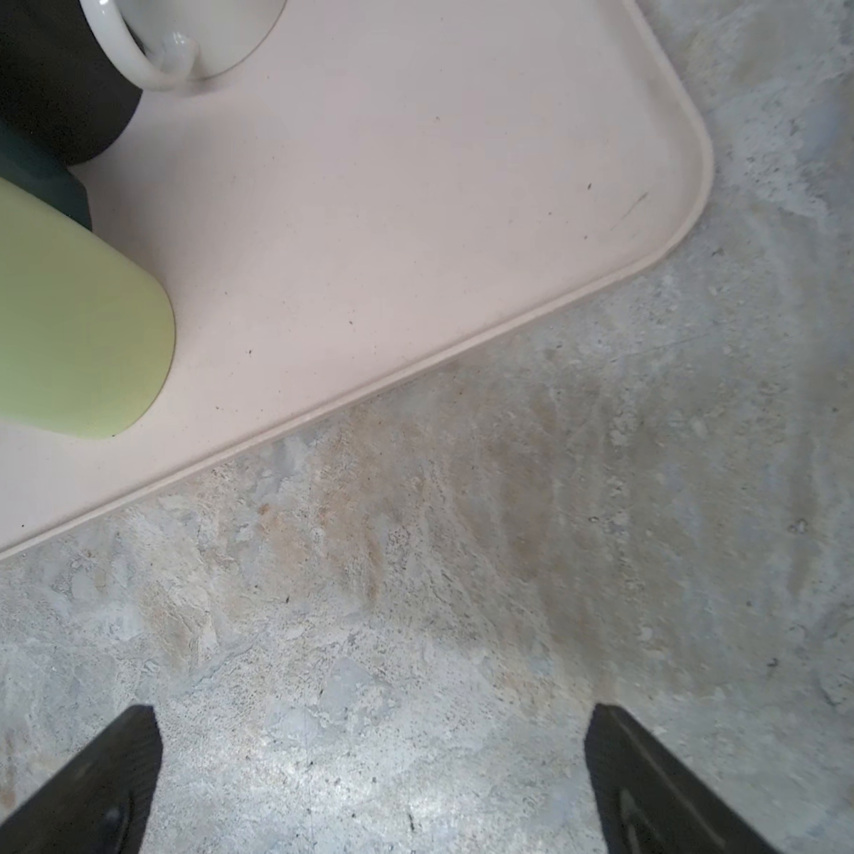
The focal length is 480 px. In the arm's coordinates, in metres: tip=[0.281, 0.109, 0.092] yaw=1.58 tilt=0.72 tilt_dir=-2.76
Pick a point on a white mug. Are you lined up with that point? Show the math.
White mug: pixel (201, 37)
Where the gripper would land if lowered straight down: (433, 657)
Offset right in the picture ≈ -0.090 m
Offset up in the picture ≈ 0.248 m
Picture right, in the arm's axes = (cos(yaw), sin(yaw)) = (cos(1.58), sin(1.58)) = (-0.009, 1.000)
Picture up, in the arm's axes = (-sin(yaw), cos(yaw)) = (-1.000, -0.009)
Move = offset right · picture right + offset up · picture up = -0.090 · (-0.009, 1.000) + 0.248 · (-1.000, -0.009) = (-0.247, -0.092) m
Goal = tip + move = (0.281, 0.109) + (-0.247, -0.092) = (0.034, 0.017) m
Length of the move = √((-0.247)² + (-0.092)²) = 0.264 m
Lined up (within 0.02 m)? 0.264 ≥ 0.02, so no
